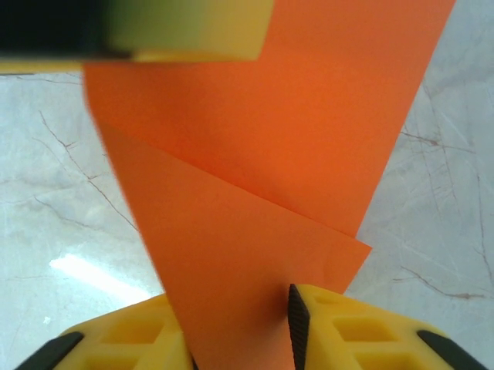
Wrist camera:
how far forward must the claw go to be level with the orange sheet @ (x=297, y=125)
3.2 cm

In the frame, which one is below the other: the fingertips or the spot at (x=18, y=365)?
the spot at (x=18, y=365)

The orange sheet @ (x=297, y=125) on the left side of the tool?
no

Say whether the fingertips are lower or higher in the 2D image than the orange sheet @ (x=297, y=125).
lower

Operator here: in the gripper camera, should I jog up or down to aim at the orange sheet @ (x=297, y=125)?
up

